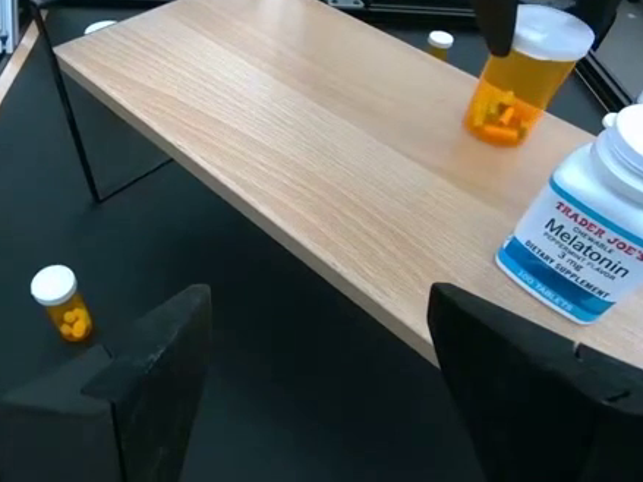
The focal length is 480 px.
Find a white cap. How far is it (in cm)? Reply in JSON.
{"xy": [555, 35], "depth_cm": 23.4}
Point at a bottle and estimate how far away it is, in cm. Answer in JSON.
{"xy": [614, 217], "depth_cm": 16.7}
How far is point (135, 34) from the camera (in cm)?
33.2
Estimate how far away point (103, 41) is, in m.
0.32
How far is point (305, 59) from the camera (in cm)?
32.6
